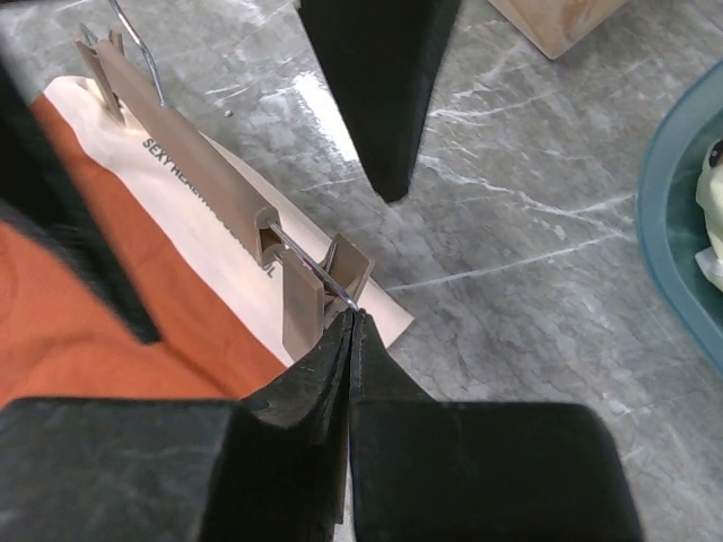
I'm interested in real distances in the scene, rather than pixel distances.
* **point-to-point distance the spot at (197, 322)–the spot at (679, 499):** 29.9 cm
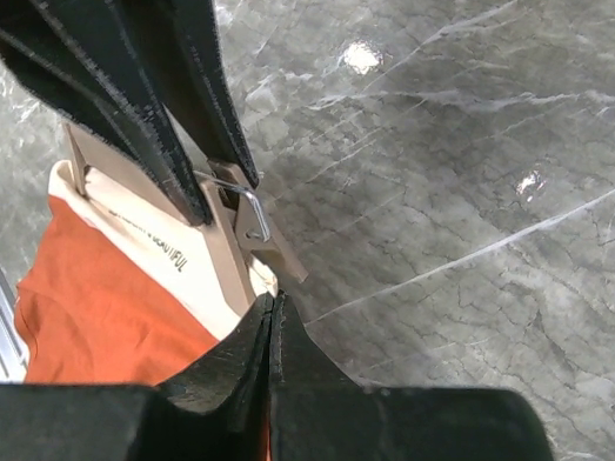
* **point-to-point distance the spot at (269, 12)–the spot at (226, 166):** 18.0 cm
